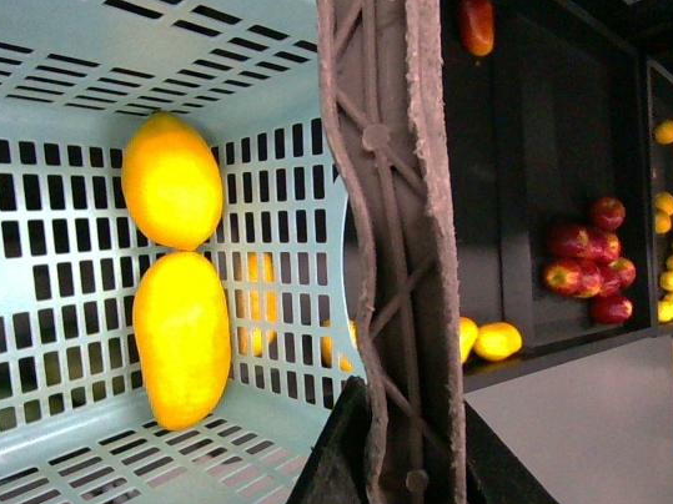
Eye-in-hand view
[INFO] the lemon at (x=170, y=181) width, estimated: 6 cm
